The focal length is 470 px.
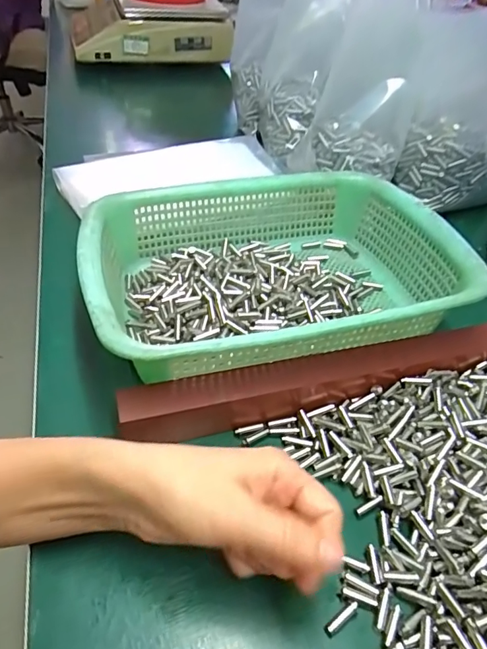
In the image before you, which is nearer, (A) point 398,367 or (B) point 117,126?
(A) point 398,367

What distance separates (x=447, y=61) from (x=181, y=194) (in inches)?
12.78

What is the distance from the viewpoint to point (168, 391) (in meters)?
0.307

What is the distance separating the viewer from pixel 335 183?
474mm

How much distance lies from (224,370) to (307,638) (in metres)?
0.159

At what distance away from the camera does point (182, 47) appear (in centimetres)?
92.2

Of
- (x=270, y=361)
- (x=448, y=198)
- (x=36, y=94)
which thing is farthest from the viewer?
(x=36, y=94)

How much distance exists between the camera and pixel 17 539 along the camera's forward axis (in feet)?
0.836

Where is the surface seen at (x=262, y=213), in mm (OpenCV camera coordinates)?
(20, -114, 476)

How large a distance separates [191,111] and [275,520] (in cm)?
99.7

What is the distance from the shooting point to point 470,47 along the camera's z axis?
0.484 m

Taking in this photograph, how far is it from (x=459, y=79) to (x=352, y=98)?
4.55 inches

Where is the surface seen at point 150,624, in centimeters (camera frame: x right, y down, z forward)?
(-4.8, 15.4, 24.4)

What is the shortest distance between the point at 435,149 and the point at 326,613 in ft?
1.582

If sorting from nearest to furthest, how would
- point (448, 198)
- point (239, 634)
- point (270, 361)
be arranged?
1. point (239, 634)
2. point (270, 361)
3. point (448, 198)

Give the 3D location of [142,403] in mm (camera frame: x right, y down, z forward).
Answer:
(-64, 50, 298)

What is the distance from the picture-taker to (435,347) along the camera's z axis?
36.0 centimetres

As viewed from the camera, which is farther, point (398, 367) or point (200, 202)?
point (200, 202)

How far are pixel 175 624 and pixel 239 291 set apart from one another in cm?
23.4

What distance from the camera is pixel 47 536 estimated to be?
0.838ft

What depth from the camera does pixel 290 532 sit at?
0.215 m

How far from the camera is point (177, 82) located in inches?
38.37

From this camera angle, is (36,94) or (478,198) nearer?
(478,198)
